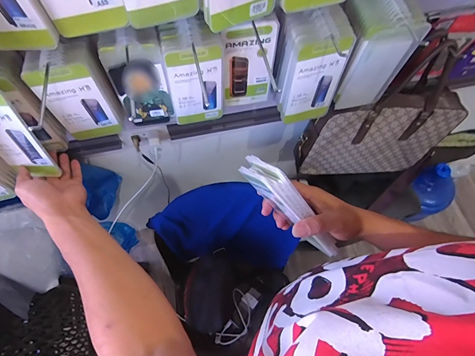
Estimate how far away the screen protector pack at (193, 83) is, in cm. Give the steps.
Opposite edges: (192, 43), (192, 123)
Actual size ≈ 13.2 cm
Size in pixels = 123 - 43 = 80 px
Focal length ≈ 290 px
Distance = focal length × actual size / size in pixels = 290 × 13.2 / 80 = 47.9 cm
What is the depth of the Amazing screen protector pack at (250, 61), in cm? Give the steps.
Opposite edges: (249, 22), (254, 104)
Actual size ≈ 14.1 cm
Size in pixels = √((254 - 249)² + (104 - 22)²) = 82 px
Distance = focal length × actual size / size in pixels = 290 × 14.1 / 82 = 49.9 cm
